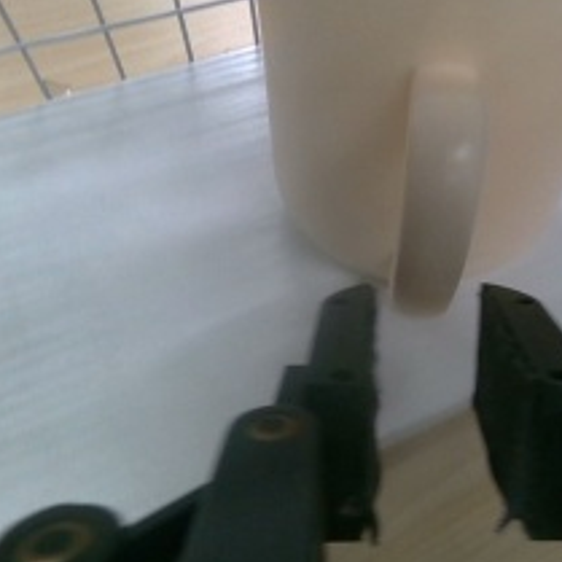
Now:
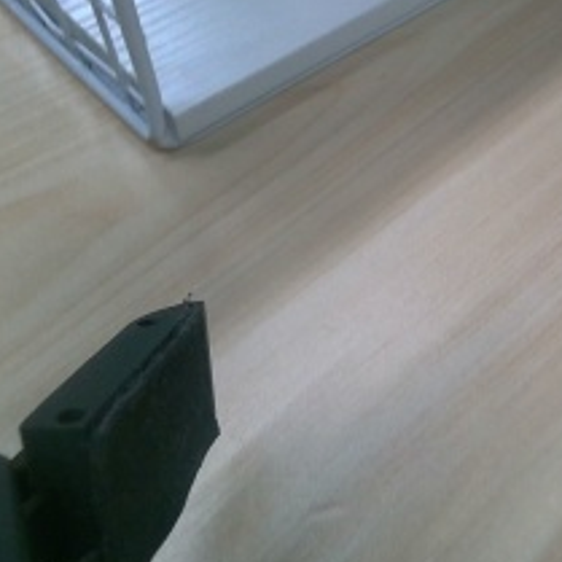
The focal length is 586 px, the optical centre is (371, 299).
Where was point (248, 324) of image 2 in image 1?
out of view
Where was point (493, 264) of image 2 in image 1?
out of view
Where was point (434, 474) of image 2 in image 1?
out of view
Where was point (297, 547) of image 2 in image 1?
out of view
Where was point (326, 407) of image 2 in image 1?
out of view
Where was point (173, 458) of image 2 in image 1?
on the gripper
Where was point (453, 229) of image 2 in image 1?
out of view
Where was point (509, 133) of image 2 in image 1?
out of view
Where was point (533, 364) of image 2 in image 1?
out of view
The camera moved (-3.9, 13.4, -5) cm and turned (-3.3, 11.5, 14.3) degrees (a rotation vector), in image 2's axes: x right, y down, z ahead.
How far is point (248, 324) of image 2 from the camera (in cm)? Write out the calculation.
Match in image 1: out of view, so can't triangulate
Depth by eye ≈ 14.4 cm
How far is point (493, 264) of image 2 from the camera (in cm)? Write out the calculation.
Match in image 1: out of view, so can't triangulate
Depth by eye ≈ 16.0 cm
